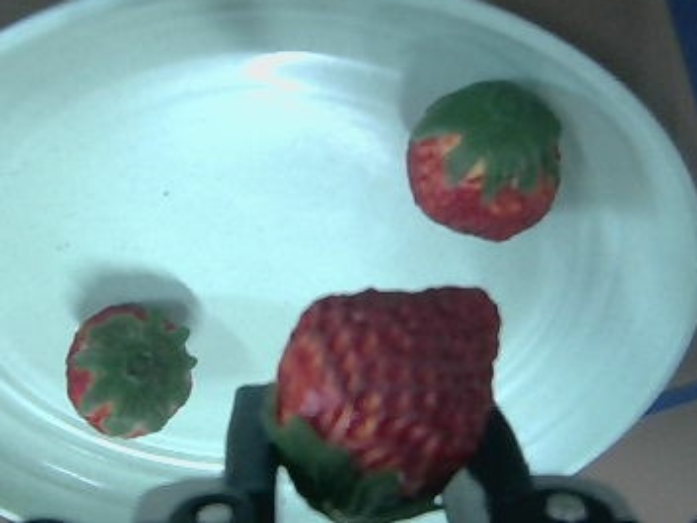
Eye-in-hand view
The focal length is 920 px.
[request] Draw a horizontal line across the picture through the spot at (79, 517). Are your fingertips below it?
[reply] no
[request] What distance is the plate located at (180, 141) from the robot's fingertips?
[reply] approximately 7.2 centimetres
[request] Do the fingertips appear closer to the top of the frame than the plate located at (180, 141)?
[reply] no
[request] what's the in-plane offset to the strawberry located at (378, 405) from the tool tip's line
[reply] 0.0 centimetres to the right and 1.7 centimetres up
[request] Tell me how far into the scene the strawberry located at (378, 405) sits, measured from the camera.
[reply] approximately 12.9 centimetres
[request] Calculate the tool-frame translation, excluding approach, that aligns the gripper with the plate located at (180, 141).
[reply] 3.7 centimetres to the left and 4.4 centimetres up
